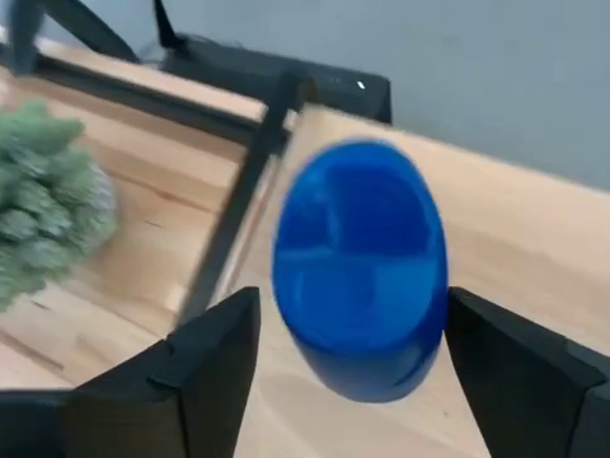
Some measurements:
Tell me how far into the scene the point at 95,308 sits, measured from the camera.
37.6 centimetres.

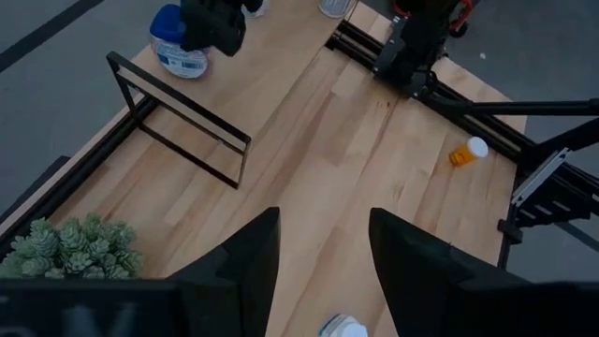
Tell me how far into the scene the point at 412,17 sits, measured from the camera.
58.2 centimetres.

